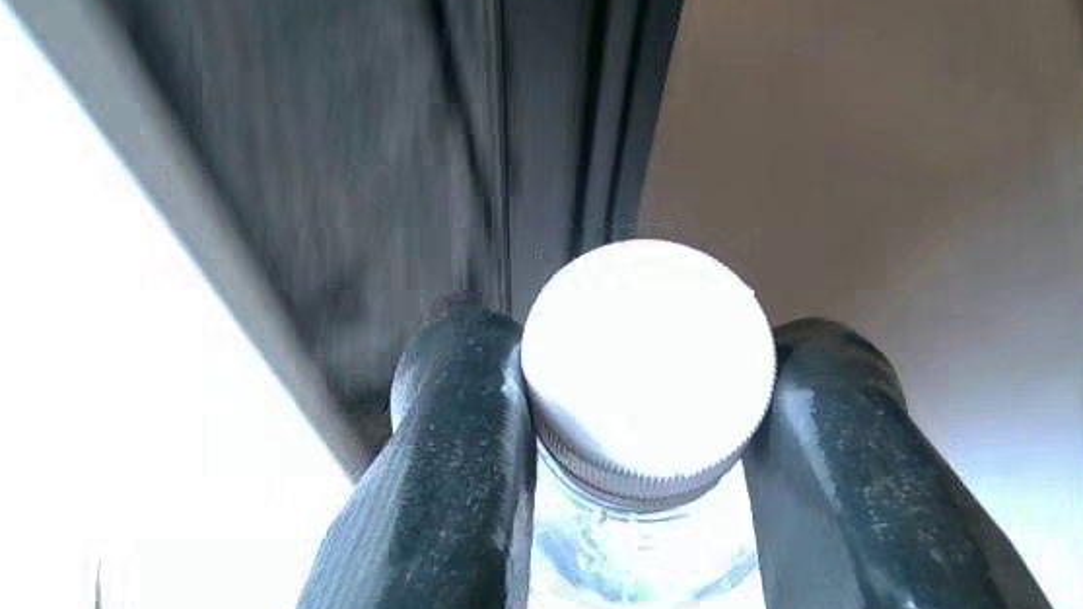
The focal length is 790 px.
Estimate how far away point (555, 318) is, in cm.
8.6
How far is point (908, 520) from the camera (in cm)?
6.1
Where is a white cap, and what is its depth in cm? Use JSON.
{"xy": [646, 339], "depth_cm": 8.5}
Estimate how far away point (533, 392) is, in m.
0.081
